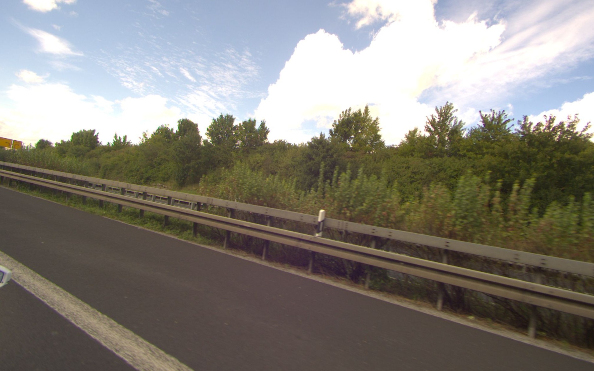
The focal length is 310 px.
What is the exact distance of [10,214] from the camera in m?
7.97

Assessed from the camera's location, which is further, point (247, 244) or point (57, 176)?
point (57, 176)

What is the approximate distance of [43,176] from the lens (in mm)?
14927

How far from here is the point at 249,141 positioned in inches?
1754

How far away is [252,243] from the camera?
8.55 metres

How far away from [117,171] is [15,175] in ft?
153

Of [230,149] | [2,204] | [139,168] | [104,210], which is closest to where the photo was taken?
[2,204]

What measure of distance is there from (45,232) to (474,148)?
32241mm

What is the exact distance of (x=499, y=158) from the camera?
21954mm

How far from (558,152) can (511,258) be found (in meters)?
20.8

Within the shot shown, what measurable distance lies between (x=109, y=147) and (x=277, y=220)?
79215mm

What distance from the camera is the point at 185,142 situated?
4322cm

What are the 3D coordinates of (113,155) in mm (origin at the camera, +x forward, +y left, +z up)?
(67416, 40847, 8057)

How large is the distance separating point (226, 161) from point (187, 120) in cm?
1766

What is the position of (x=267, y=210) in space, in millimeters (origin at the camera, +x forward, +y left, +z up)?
(7422, 760, -383)

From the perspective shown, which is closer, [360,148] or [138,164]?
[360,148]

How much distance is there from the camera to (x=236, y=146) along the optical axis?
46046 mm

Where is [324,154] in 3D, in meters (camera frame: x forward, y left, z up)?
(29.47, -2.48, 3.63)

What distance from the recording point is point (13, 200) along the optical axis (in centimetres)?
1072

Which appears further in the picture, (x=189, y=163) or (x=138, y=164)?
(x=138, y=164)

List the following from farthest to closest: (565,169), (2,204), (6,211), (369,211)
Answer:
(565,169) > (2,204) > (6,211) > (369,211)

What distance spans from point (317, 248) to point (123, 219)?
23.7ft

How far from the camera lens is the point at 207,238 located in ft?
28.6
